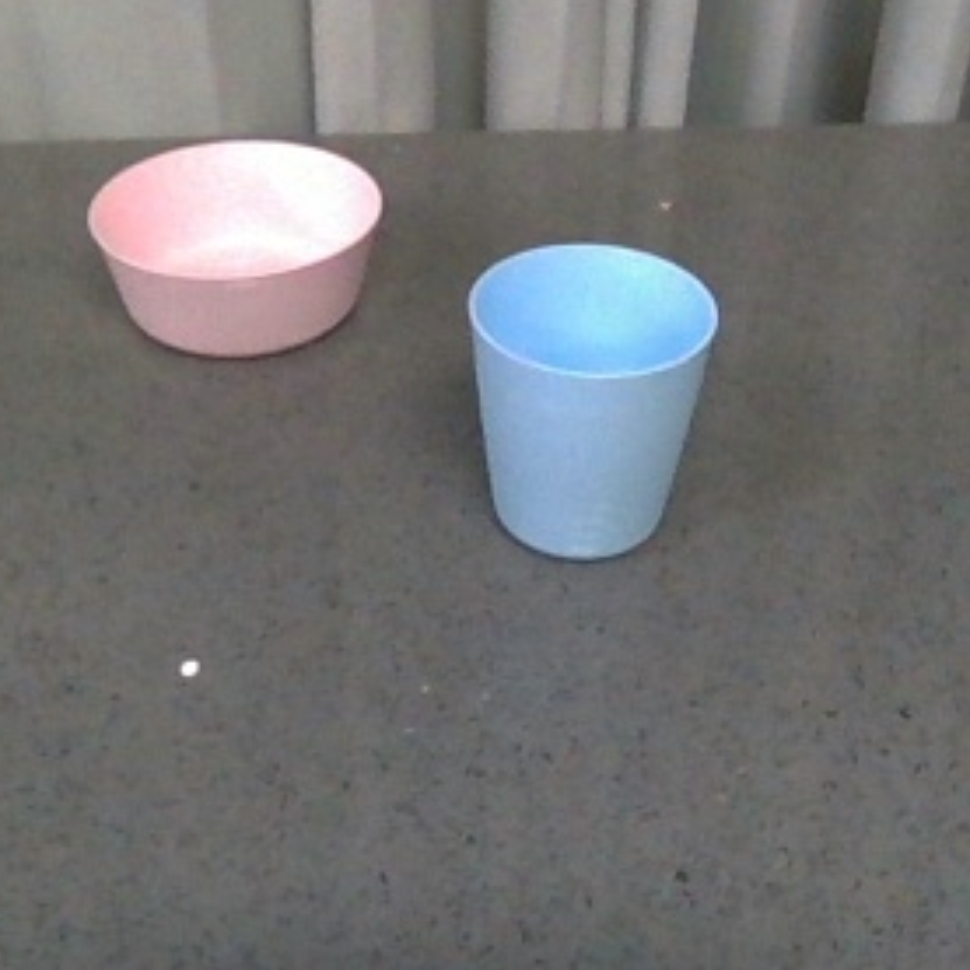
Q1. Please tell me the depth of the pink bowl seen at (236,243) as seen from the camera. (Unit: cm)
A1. 63.0

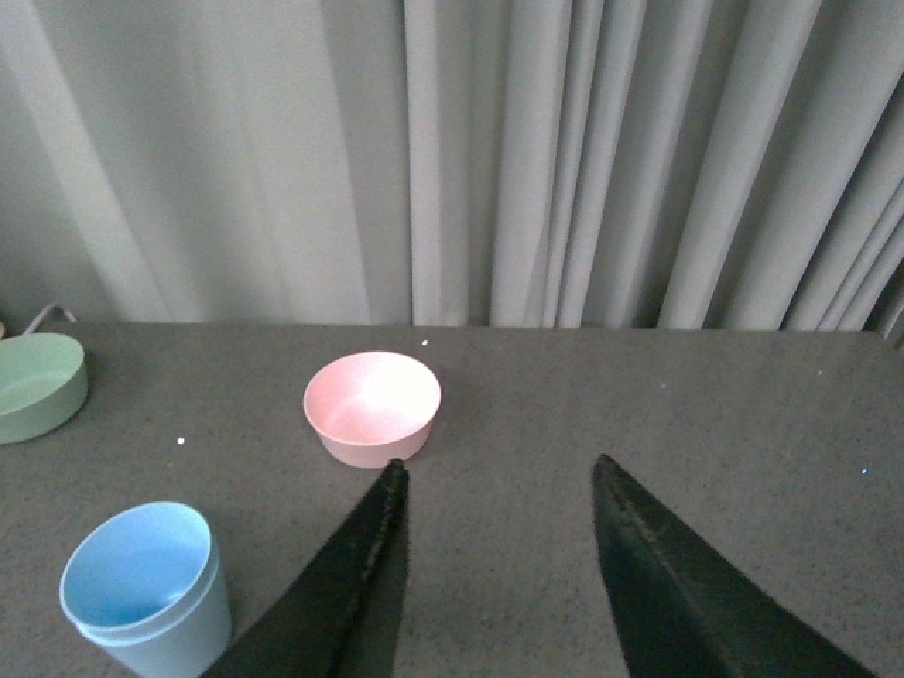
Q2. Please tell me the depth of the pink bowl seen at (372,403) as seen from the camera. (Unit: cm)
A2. 54.7

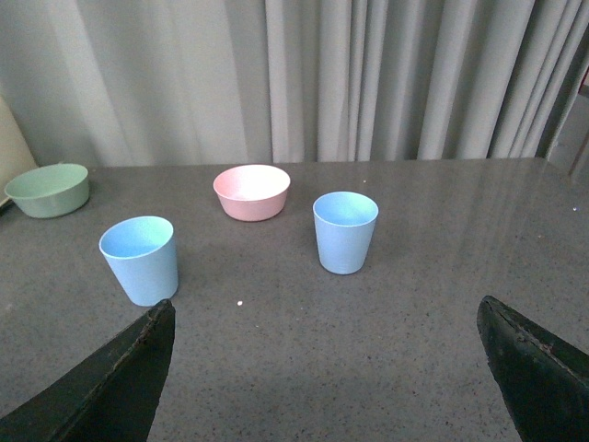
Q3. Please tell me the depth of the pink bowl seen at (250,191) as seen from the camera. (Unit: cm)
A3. 62.9

